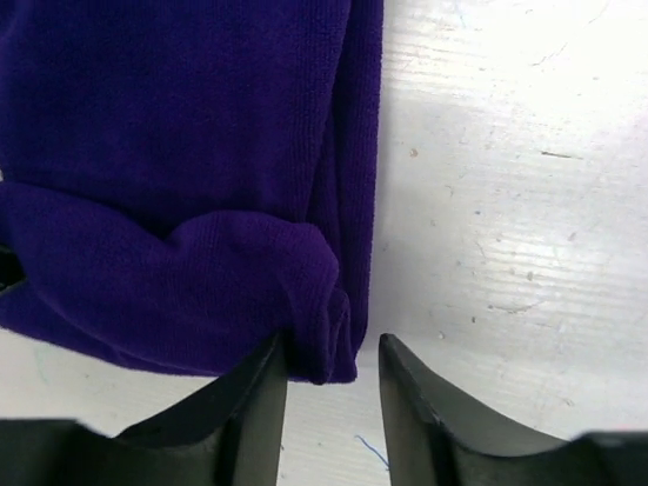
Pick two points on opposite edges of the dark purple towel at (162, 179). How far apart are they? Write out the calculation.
True span ≈ 14.0 cm
Endpoints: (1, 170), (373, 193)
Apparent span = √((373 − 1)² + (193 − 170)²) = 373 px
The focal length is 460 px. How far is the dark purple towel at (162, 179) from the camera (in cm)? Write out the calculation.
Distance from the camera = focal length × true span ÷ apparent span = 460 × 14.0 ÷ 373 = 17.3 cm
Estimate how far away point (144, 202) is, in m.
0.168
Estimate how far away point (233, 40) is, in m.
0.145
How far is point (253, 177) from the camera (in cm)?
15.8
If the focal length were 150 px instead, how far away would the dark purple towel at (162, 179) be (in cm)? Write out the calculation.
Distance from the camera = focal length × true span ÷ apparent span = 150 × 14.0 ÷ 373 = 5.6 cm
